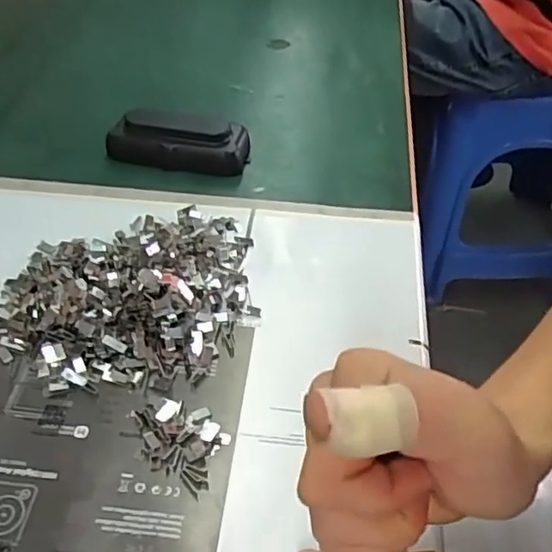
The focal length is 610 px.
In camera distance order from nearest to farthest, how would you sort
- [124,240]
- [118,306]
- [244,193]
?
1. [118,306]
2. [124,240]
3. [244,193]

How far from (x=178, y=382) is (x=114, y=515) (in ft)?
0.256

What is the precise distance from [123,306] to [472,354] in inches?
45.01

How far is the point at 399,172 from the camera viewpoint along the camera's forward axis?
0.476m

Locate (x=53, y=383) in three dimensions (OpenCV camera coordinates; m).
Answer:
(-0.122, 0.059, 0.332)

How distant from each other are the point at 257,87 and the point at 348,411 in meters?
0.452

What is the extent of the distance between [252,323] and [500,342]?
1.109m

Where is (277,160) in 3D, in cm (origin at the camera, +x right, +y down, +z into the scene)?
(0.1, -9.2, 48.5)

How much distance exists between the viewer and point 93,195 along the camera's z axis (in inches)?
17.65

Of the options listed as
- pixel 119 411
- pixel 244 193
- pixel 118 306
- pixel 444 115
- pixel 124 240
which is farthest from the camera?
pixel 444 115

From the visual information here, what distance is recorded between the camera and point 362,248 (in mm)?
420

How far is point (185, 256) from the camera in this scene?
0.390 metres

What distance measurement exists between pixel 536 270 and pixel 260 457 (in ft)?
3.604

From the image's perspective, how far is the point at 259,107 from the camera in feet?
1.748

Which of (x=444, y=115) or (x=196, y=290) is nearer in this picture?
(x=196, y=290)

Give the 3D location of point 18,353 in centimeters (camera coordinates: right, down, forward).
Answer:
(-14.7, 4.4, 34.5)

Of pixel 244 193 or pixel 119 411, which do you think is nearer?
pixel 119 411

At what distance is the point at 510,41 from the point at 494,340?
645 mm

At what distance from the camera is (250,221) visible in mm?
427

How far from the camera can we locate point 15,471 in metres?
0.297

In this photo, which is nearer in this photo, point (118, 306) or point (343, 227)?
point (118, 306)

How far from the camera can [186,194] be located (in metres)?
0.450

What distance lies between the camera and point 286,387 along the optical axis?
0.335m
